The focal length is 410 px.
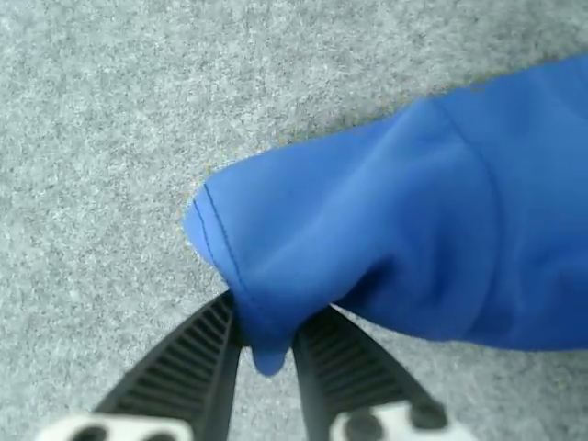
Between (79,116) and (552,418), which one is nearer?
(552,418)

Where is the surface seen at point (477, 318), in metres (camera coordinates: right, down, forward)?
(0.062, 0.032, 0.139)

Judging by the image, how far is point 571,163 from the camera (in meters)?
0.141

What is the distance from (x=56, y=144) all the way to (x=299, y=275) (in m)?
0.190

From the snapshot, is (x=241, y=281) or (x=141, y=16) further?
(x=141, y=16)

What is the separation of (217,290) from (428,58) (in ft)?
0.474

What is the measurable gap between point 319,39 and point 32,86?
0.170 meters

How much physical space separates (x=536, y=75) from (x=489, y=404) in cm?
13.0

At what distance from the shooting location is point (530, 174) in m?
0.142

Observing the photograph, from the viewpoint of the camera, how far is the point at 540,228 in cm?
13.8

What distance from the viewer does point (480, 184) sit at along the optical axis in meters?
0.137

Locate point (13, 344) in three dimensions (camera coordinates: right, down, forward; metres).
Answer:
(-0.158, 0.070, 0.235)

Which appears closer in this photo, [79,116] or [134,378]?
[134,378]

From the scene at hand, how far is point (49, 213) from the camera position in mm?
233

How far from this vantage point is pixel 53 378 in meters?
0.227

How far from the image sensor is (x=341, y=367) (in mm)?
94

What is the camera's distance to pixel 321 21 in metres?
0.196

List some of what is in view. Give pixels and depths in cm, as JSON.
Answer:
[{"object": "blue shirt", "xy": [386, 249], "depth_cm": 12.0}]
